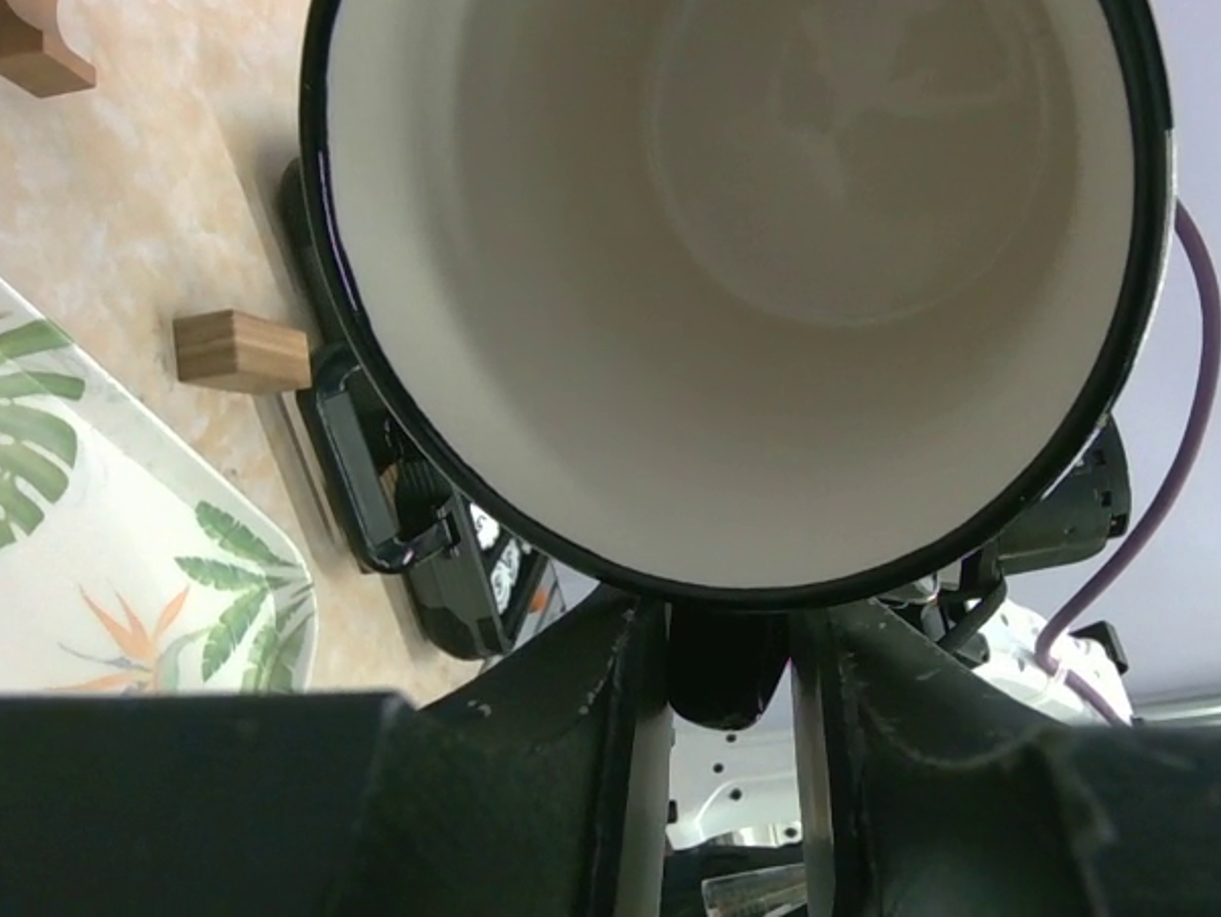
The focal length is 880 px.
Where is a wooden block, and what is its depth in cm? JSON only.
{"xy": [242, 354], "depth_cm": 39.9}
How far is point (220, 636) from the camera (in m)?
0.391
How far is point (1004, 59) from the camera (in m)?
0.119
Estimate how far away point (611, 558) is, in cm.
11.3
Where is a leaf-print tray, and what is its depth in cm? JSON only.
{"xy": [76, 567], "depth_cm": 32.0}
